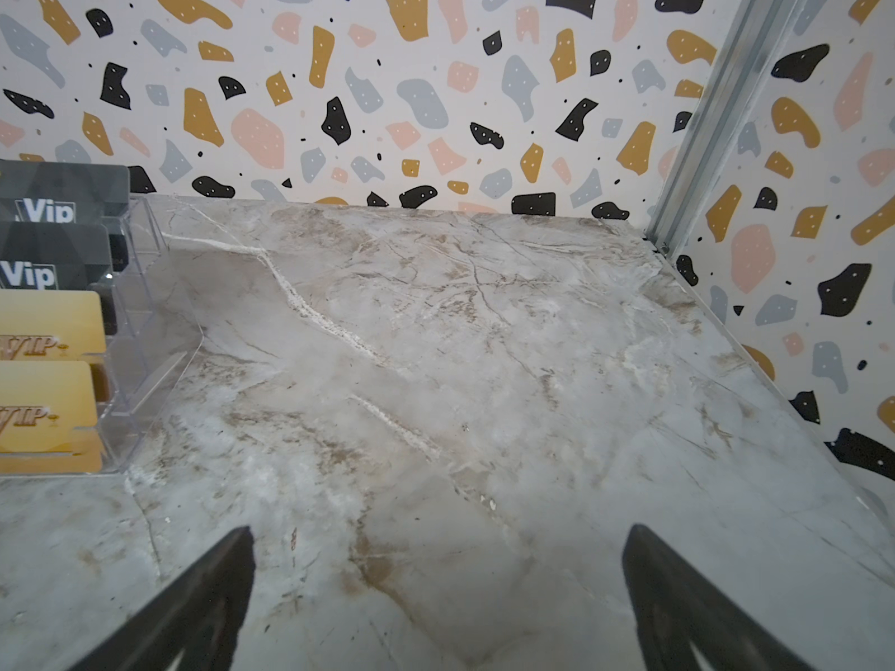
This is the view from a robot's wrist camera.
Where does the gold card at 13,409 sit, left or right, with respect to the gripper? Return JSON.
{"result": "left"}

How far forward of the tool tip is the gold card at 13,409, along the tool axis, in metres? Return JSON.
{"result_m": 0.081}

